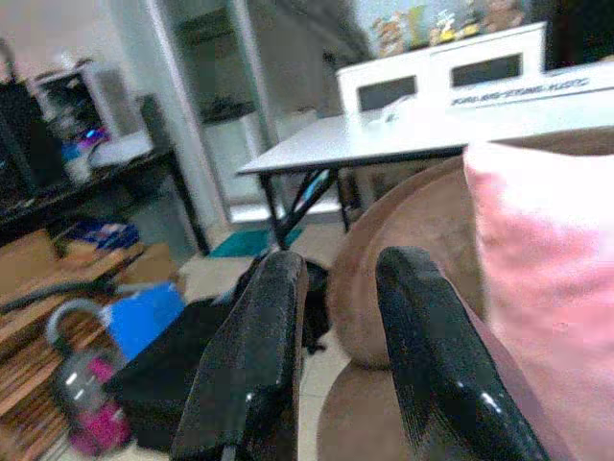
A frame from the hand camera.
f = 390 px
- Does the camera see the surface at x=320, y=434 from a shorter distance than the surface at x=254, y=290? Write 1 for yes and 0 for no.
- 0
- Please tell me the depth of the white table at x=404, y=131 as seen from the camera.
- From where the picture was taken, the white table at x=404, y=131 is about 104.2 cm away.
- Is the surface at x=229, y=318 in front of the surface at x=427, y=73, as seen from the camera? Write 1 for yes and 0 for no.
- 1
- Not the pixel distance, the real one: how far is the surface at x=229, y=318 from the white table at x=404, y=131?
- Between the surface at x=229, y=318 and the white table at x=404, y=131, the distance is 104.6 cm.
